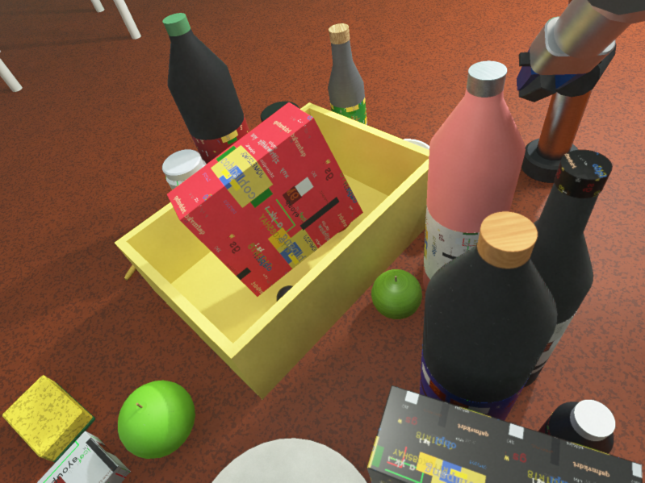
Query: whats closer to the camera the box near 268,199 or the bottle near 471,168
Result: The bottle
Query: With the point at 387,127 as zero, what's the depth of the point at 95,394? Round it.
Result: -27 centimetres
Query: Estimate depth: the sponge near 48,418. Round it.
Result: 51 centimetres
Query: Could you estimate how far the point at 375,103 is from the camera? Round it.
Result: 89 centimetres
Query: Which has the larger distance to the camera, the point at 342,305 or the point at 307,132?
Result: The point at 342,305
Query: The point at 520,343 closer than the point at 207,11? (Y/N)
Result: Y
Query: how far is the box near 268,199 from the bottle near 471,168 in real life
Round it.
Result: 23 centimetres
